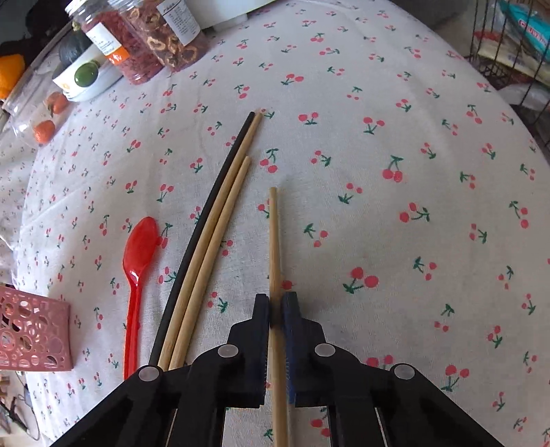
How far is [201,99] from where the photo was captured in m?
0.19

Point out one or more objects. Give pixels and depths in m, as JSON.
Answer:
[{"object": "bamboo chopstick", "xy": [274, 237], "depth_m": 0.135}]

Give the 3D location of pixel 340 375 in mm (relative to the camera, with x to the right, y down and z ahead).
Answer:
(20, 44, 66)

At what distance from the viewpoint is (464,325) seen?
0.10m

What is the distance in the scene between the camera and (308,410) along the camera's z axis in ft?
0.35

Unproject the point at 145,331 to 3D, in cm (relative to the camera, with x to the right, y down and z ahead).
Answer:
(-8.6, 6.6, 14.3)

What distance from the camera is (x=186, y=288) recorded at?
0.14 metres

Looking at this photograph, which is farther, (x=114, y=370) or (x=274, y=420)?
(x=114, y=370)

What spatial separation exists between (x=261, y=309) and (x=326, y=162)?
9.2cm

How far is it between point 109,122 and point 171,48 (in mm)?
111

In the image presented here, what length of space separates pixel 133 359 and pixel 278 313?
0.11 m

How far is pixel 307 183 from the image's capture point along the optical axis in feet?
0.47

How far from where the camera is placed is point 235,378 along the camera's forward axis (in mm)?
71

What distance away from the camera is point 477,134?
12.1 centimetres

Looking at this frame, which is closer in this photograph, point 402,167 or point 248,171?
point 402,167

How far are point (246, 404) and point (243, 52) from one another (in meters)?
0.26

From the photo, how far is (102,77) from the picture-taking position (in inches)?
8.99

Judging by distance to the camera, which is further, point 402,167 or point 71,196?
point 71,196
